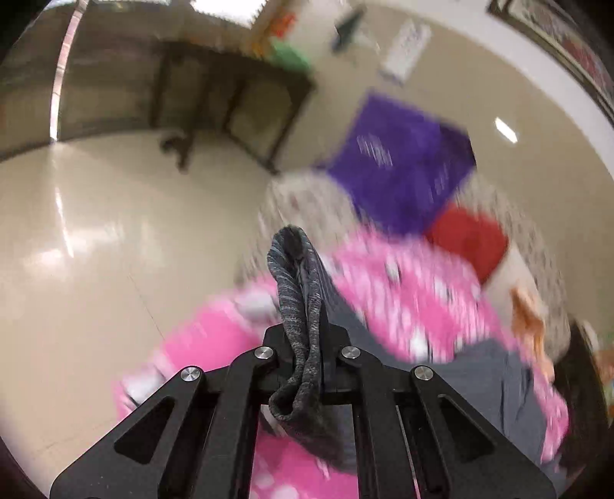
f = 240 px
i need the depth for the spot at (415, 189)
510 mm.

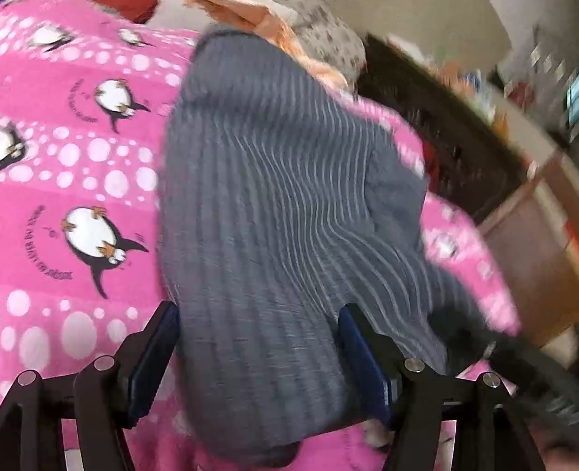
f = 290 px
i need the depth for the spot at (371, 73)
1135 mm.

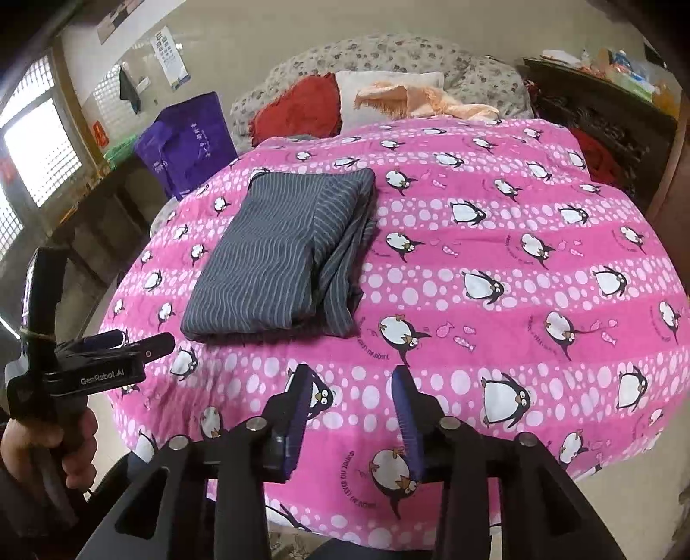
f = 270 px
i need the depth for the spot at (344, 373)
251 mm.

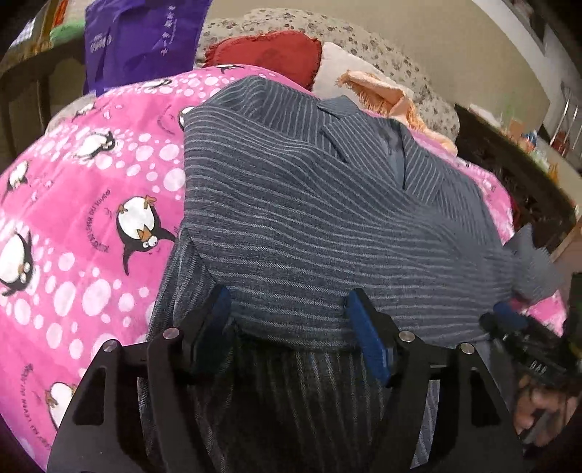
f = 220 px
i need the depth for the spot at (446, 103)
754 mm.

